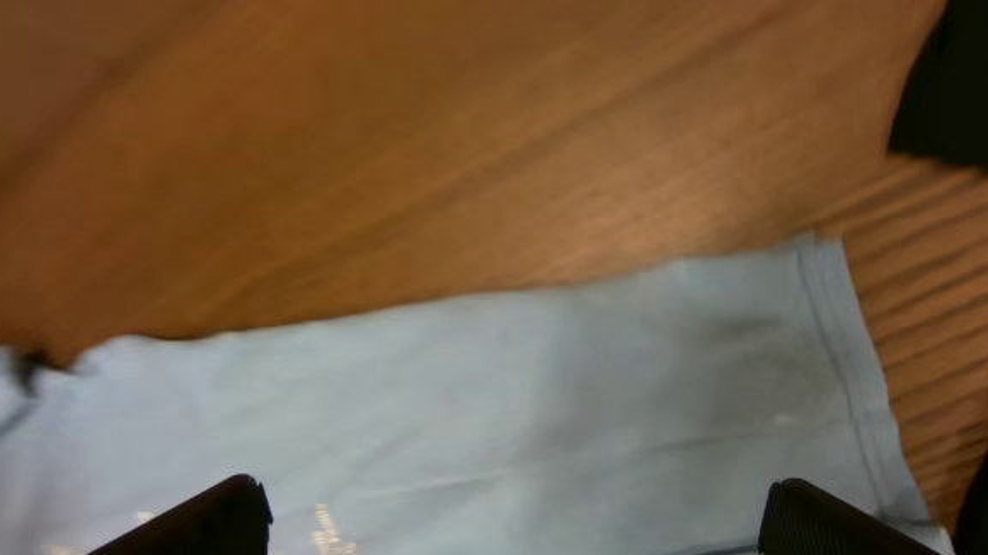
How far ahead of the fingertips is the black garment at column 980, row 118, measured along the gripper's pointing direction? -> 13.3 centimeters
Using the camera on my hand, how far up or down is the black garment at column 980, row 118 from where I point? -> up: 5.1 centimeters
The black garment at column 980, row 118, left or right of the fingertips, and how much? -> right: 16.4 centimeters
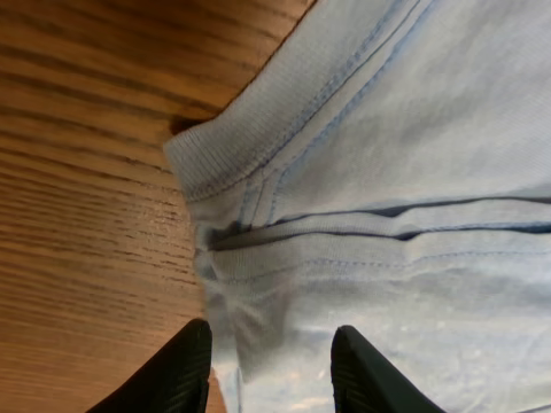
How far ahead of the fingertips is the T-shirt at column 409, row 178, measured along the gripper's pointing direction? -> 3.4 centimeters
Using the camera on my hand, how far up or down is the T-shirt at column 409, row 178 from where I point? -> up: 3.1 centimeters
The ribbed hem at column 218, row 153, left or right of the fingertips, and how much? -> left: 1.5 centimeters
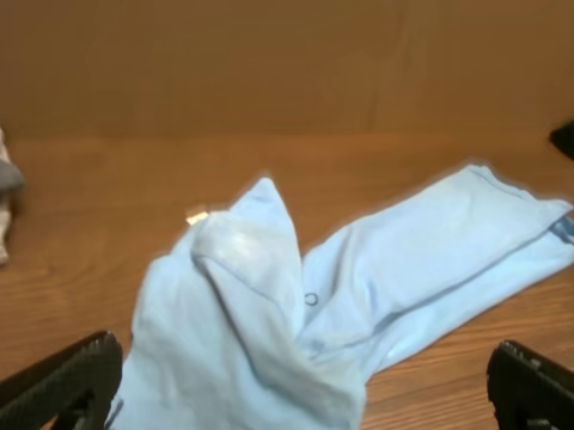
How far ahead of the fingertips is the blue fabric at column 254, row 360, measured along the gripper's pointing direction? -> 13.2 centimeters
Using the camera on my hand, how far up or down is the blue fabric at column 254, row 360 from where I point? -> down: 14.2 centimeters
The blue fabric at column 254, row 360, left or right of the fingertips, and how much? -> left: 3.8 centimeters
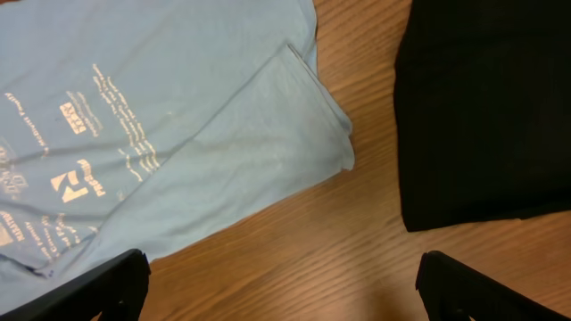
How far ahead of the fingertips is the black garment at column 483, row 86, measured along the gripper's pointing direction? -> 22.9 centimeters
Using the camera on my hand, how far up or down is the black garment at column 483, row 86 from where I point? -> up: 1.8 centimeters
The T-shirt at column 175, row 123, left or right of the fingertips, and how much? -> left: 13.2 centimeters
